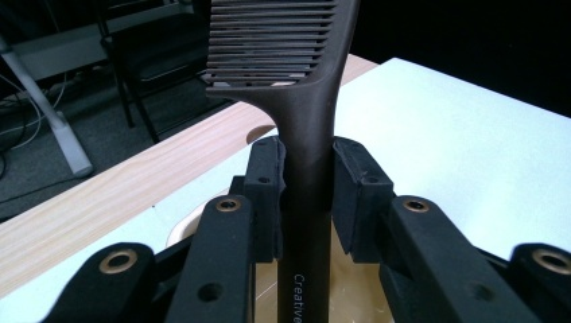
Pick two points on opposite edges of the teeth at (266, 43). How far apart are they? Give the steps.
True span ~ 4.0 cm
Edge pixels: (210, 43), (325, 43)
Span in pixels = 325 - 210 = 115 px
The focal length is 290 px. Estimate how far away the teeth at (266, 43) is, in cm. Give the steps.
Distance = focal length * true span / span in pixels = 290 * 4.0 / 115 = 10.1 cm
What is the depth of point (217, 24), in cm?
10.0
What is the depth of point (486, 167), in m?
0.282
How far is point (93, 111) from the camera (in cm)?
146.3
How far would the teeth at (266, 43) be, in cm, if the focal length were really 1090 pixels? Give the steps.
Distance = focal length * true span / span in pixels = 1090 * 4.0 / 115 = 37.9 cm
